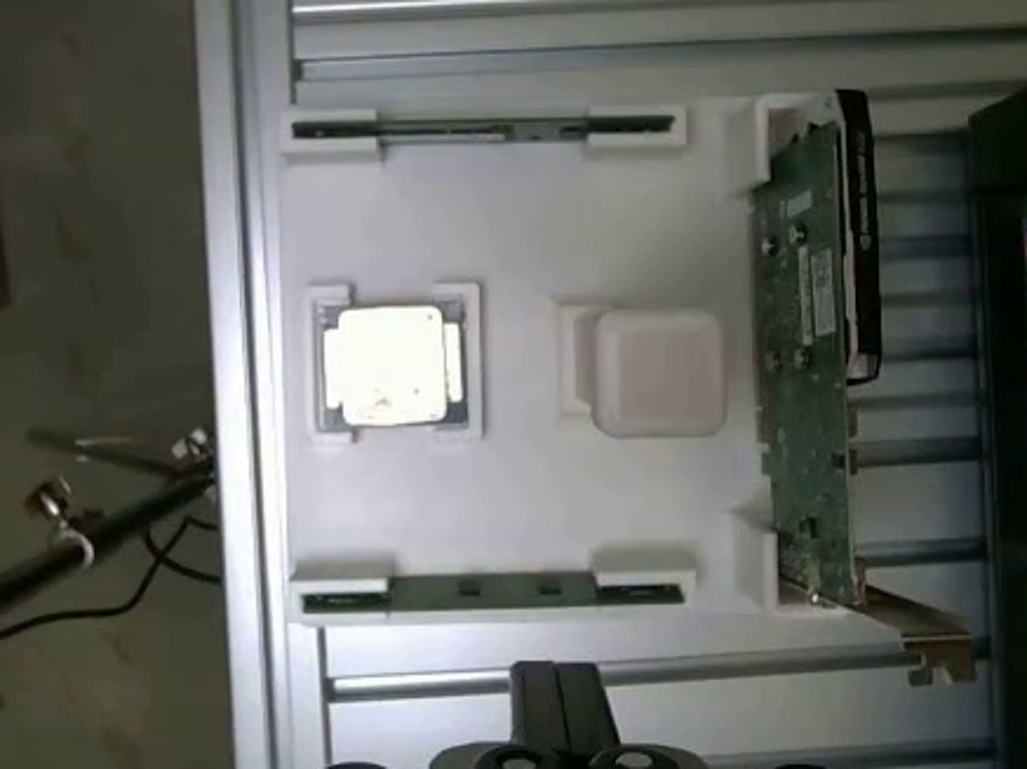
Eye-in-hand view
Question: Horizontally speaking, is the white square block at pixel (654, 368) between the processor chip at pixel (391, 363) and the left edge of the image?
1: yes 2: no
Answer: 2

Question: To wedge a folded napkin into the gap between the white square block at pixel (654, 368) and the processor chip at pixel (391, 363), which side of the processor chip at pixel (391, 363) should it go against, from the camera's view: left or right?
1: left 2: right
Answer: 2

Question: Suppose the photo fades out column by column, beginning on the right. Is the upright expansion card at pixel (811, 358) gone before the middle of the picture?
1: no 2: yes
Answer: 2

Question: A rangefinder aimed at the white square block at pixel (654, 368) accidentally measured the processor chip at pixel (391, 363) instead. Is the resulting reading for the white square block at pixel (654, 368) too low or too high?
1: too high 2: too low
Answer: 1

